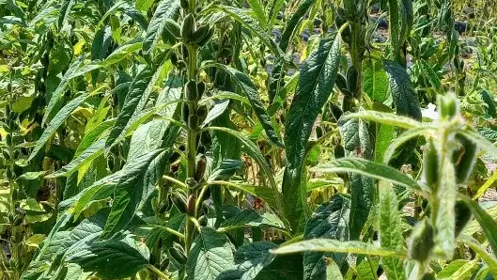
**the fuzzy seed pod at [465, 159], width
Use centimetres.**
approx. 0.9 centimetres

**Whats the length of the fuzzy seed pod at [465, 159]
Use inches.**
approx. 0.9 inches

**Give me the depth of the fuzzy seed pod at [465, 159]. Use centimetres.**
approx. 57.1 centimetres

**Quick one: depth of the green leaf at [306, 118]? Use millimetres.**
approx. 848 millimetres

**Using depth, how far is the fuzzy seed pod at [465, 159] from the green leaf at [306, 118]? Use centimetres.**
approx. 29.0 centimetres

